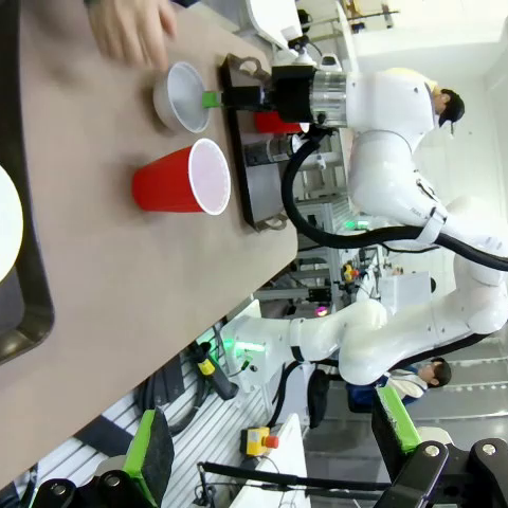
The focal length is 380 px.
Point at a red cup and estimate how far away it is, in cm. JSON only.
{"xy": [187, 180], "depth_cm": 47.8}
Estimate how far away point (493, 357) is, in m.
3.79
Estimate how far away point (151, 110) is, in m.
0.62
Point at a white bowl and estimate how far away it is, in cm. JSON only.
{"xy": [179, 90], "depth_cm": 59.2}
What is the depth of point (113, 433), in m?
0.67
